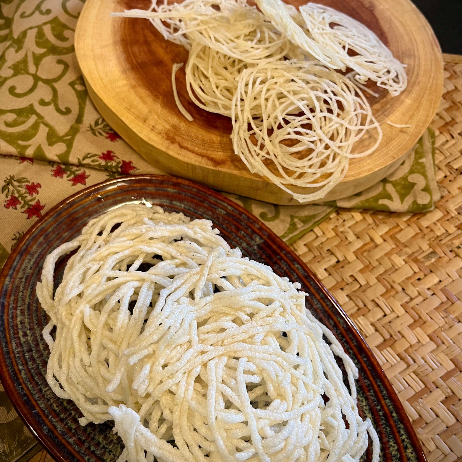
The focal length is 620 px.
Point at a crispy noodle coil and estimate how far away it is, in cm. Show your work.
Pixel: (299, 125)
Opposite edges: (235, 95), (366, 154)
Size in pixels = sqrt((366 - 235)**2 + (154 - 95)**2) = 144 px
Real size ~ 9.5 cm
Distance = focal length * real size / size in pixels = 620 * 9.5 / 144 = 40.9 cm
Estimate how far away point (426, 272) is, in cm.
43.5
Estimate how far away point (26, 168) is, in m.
0.433
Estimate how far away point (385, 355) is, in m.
0.410
